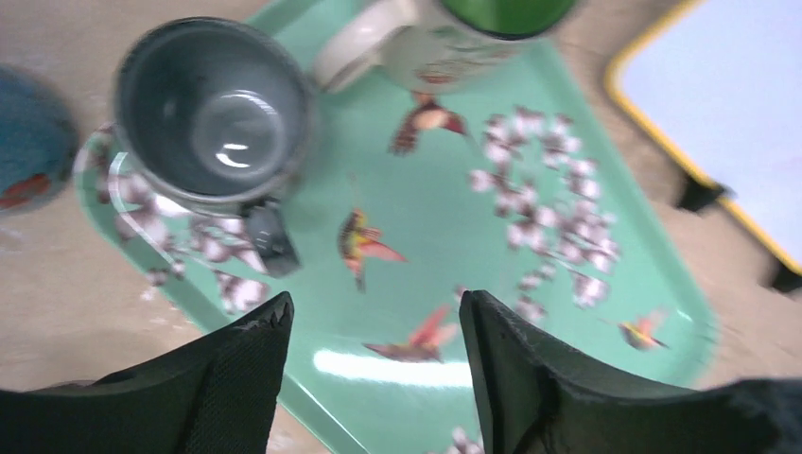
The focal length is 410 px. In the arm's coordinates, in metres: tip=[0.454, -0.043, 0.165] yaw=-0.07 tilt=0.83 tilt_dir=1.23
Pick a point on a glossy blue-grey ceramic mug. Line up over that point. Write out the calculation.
Glossy blue-grey ceramic mug: at (216, 99)
Spot straight below the gripper: (338, 258)
Gap right in the picture ≈ -0.066 m
Gap up in the picture ≈ 0.085 m
Picture right, in the arm's axes = (cos(yaw), sin(yaw)) = (cos(-0.07), sin(-0.07)) = (0.998, -0.070)
Picture up, in the arm's axes = (-sin(yaw), cos(yaw)) = (0.070, 0.998)
Move = gap right × picture right + gap up × picture up = -0.066 × (0.998, -0.070) + 0.085 × (0.070, 0.998) = (-0.060, 0.089) m
Target = tip + move = (0.454, -0.043) + (-0.060, 0.089) = (0.394, 0.046) m
Distance to move = √((-0.060)² + 0.089²) = 0.107 m
Lined up to begin with (within 0.02 m)? 0.107 ≥ 0.02, so no
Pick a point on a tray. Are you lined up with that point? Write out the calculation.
Tray: at (376, 392)
Spot straight below the gripper: (338, 258)
Gap right in the picture ≈ 0.028 m
Gap up in the picture ≈ -0.099 m
Picture right, in the arm's axes = (cos(yaw), sin(yaw)) = (cos(-0.07), sin(-0.07)) = (0.998, -0.070)
Picture up, in the arm's axes = (-sin(yaw), cos(yaw)) = (0.070, 0.998)
Move = gap right × picture right + gap up × picture up = 0.028 × (0.998, -0.070) + (-0.099) × (0.070, 0.998) = (0.021, -0.101) m
Target = tip + move = (0.454, -0.043) + (0.021, -0.101) = (0.475, -0.144) m
Distance to move = √(0.021² + (-0.101)²) = 0.103 m
Lined up (within 0.02 m)? 0.103 ≥ 0.02, so no
